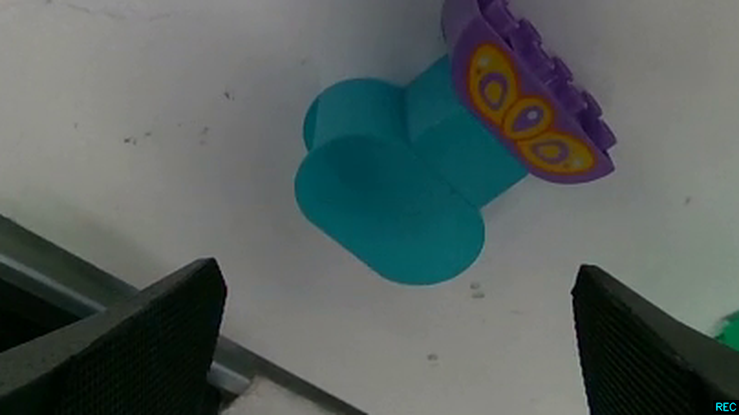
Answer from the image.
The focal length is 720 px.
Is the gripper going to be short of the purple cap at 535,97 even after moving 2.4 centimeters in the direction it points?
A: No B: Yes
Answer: B
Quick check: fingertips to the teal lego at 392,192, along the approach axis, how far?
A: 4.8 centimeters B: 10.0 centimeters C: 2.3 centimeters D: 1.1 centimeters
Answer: A
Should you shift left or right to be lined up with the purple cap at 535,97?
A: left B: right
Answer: B
